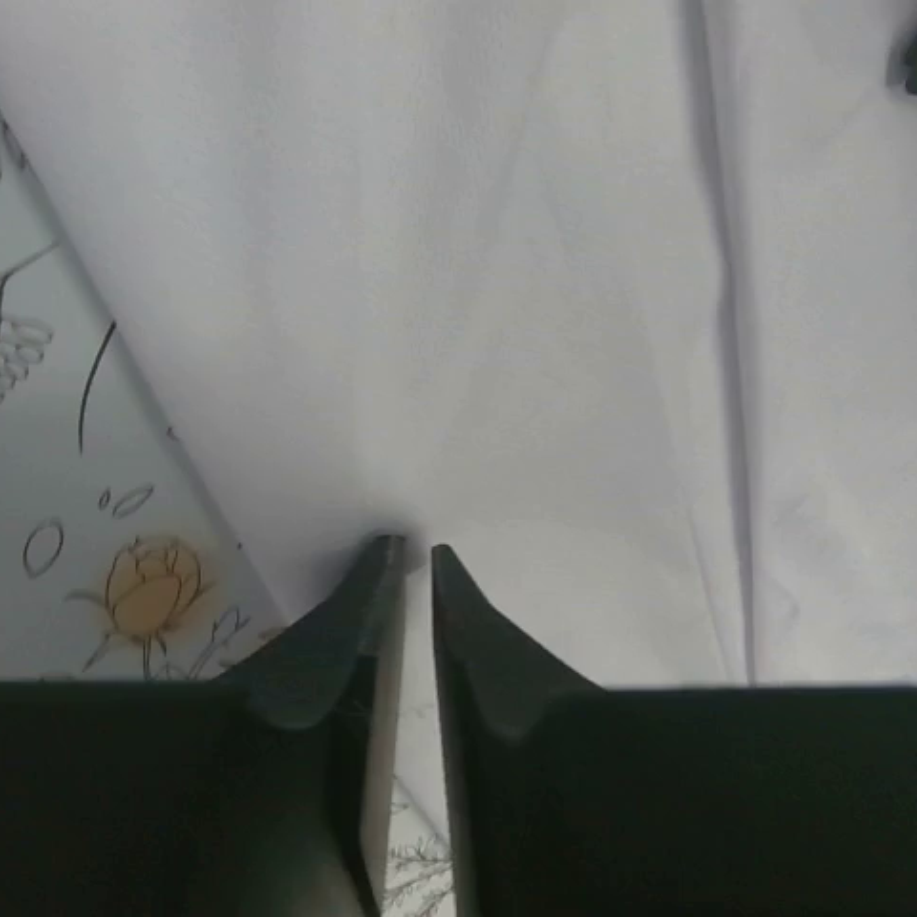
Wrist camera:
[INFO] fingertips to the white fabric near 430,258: 6 centimetres
